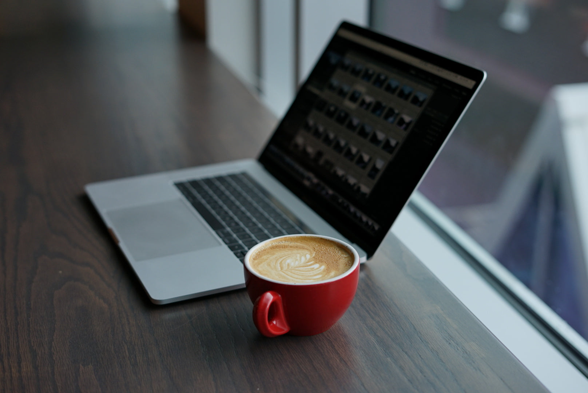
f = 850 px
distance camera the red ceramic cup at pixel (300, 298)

approx. 67.9 cm

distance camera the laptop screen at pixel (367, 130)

approx. 87.7 cm

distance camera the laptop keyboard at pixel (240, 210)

approx. 89.1 cm

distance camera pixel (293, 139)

approx. 97.4 cm

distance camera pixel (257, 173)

approx. 99.1 cm

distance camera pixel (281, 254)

approx. 72.2 cm

